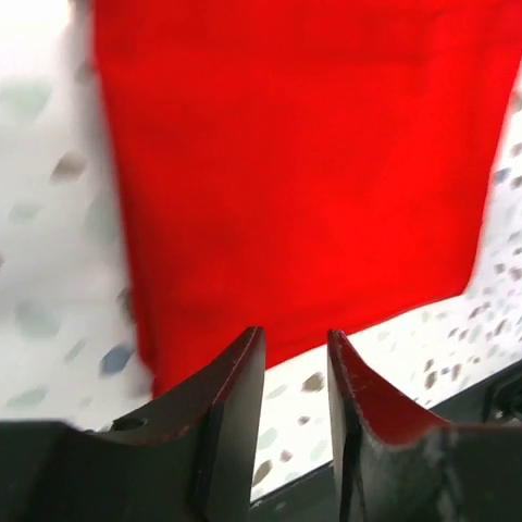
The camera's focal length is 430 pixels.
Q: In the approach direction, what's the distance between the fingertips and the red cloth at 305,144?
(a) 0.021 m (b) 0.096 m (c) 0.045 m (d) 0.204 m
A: b
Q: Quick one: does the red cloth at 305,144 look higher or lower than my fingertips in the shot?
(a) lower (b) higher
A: b
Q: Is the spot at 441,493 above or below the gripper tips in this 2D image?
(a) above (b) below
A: b
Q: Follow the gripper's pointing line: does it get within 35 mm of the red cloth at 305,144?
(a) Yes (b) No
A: a
